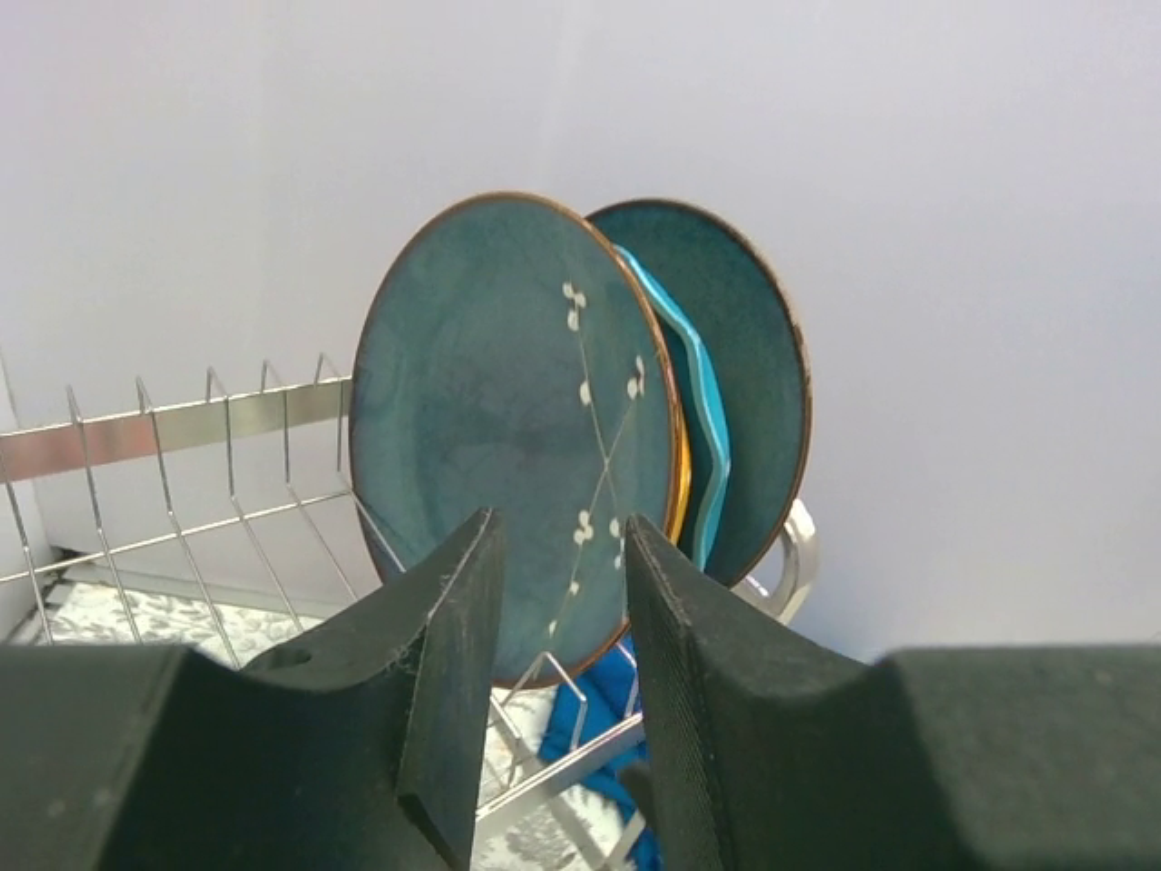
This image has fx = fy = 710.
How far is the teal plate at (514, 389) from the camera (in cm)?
29.5
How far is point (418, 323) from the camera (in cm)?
35.1
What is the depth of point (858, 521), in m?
0.706
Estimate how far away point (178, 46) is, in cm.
44.5
